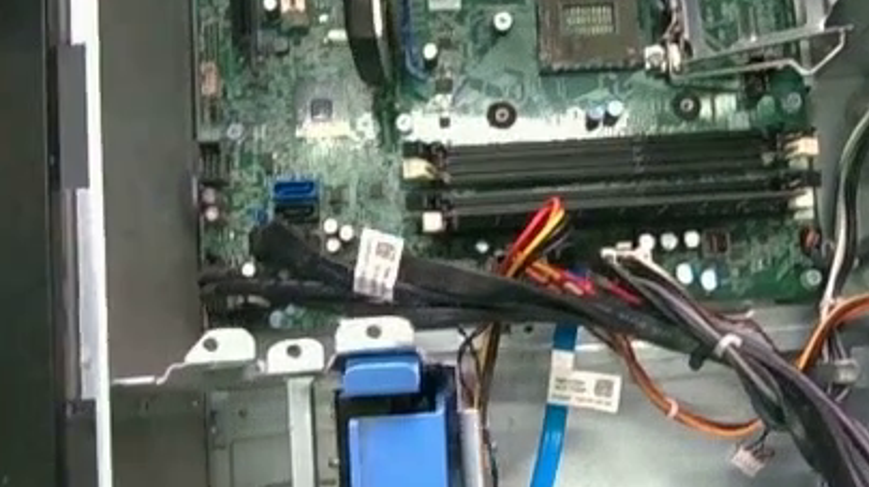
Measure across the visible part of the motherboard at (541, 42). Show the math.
True size: about 24.8 cm
Edges: (196, 42), (829, 42)
Size in the image = 829 - 196 = 633 px
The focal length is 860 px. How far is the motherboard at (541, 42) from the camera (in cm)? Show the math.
Depth = focal length * true size / size in the image = 860 * 24.8 / 633 = 33.7 cm
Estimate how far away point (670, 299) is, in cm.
27.9
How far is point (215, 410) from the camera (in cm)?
33.8
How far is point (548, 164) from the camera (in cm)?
33.2
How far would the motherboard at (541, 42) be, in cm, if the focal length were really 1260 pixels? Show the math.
Depth = focal length * true size / size in the image = 1260 * 24.8 / 633 = 49.4 cm
